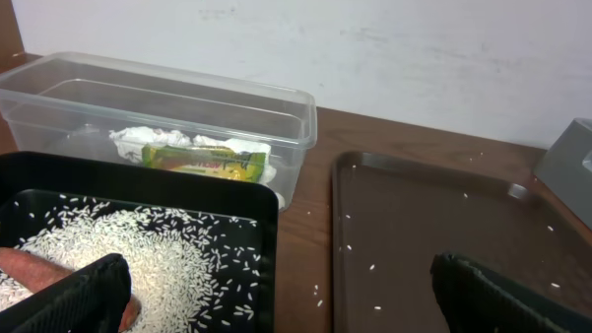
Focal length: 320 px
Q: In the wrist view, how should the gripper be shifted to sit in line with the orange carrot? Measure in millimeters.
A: 177 left; 103 down
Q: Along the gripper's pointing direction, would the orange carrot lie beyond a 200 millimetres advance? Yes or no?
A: no
